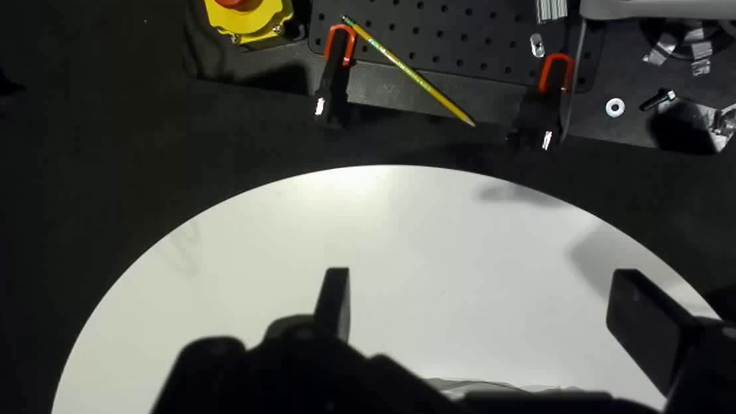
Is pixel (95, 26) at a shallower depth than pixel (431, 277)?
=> no
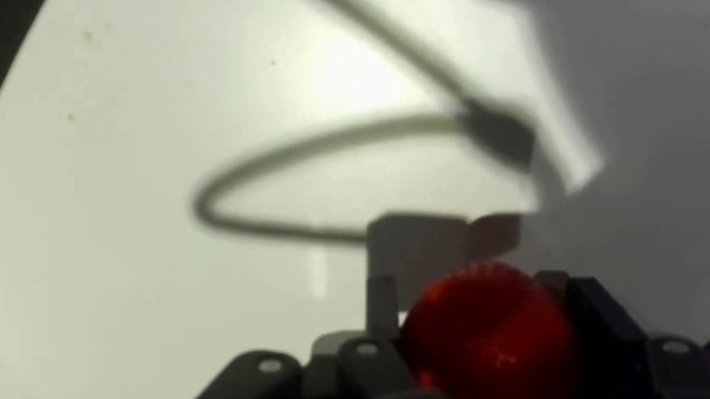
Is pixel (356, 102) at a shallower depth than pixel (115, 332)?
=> yes
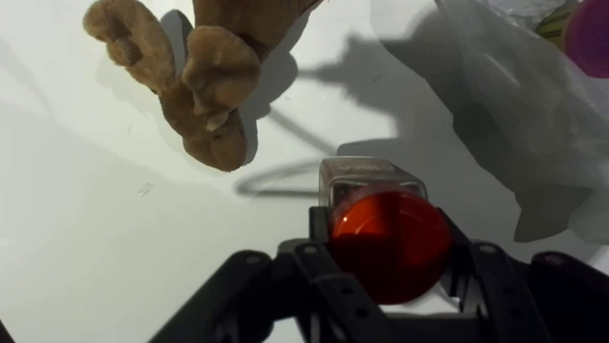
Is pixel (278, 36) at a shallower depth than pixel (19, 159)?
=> yes
